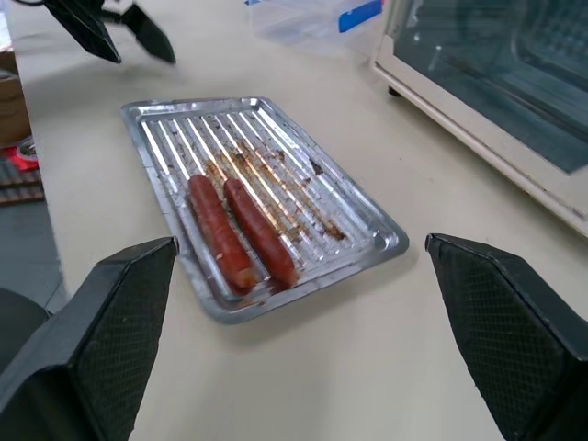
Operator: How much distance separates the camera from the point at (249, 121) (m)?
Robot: About 0.35 meters from the camera.
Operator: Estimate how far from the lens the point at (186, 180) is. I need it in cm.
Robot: Roughly 28 centimeters.
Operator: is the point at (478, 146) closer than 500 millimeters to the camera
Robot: yes
